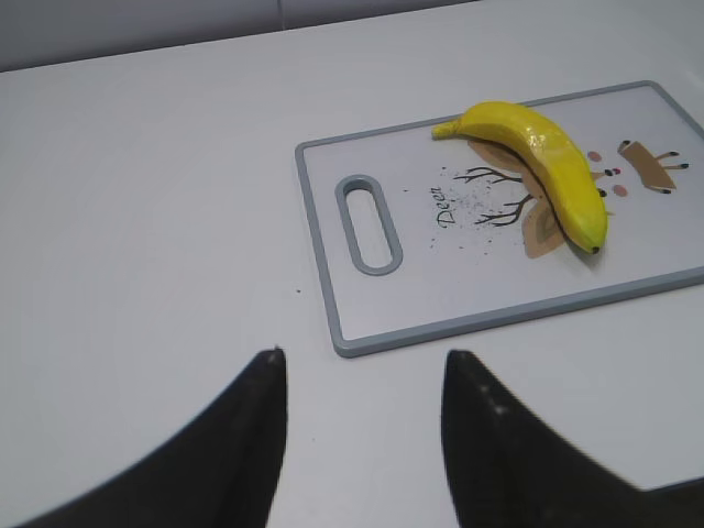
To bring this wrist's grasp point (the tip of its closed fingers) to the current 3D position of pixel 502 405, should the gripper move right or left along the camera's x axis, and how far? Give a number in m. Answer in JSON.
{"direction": "right", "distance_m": 0.023}

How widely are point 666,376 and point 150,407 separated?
0.339 m

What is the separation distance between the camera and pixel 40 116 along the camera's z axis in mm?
566

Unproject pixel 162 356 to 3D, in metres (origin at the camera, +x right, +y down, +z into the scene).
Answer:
(-0.136, 0.077, 0.382)

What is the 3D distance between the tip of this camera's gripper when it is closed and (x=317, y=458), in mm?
236

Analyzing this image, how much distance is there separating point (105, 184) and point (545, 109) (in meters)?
0.419

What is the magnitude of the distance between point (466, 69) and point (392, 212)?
226 millimetres

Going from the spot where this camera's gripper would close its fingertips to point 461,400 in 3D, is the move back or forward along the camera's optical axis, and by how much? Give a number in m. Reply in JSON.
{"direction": "back", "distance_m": 0.018}

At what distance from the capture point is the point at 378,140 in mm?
510

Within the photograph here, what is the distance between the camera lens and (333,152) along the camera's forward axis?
1.650ft

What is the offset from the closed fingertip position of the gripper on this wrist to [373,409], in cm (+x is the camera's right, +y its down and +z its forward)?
(0.9, 7.3, 23.1)

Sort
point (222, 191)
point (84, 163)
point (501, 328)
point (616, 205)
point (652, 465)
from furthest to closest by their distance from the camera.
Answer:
point (84, 163), point (222, 191), point (616, 205), point (501, 328), point (652, 465)

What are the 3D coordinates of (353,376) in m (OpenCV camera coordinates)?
(-0.001, 0.087, 0.366)

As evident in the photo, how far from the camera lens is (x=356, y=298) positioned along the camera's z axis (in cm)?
39.9

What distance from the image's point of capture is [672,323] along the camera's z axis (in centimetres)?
37.9

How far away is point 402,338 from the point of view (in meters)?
0.374

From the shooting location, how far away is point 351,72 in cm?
58.9

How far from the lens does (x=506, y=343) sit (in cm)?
37.6

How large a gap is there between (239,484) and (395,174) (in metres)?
0.417

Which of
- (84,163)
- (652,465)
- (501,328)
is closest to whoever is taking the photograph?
(652,465)

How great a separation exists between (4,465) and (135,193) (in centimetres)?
23.9

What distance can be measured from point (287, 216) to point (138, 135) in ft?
0.638

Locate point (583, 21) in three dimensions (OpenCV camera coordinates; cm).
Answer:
(26.2, -26.0, 62.6)

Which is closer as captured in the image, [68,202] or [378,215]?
[378,215]

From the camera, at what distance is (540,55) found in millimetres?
588

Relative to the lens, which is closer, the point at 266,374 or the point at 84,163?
the point at 266,374

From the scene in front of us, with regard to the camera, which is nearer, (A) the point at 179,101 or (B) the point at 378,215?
(B) the point at 378,215
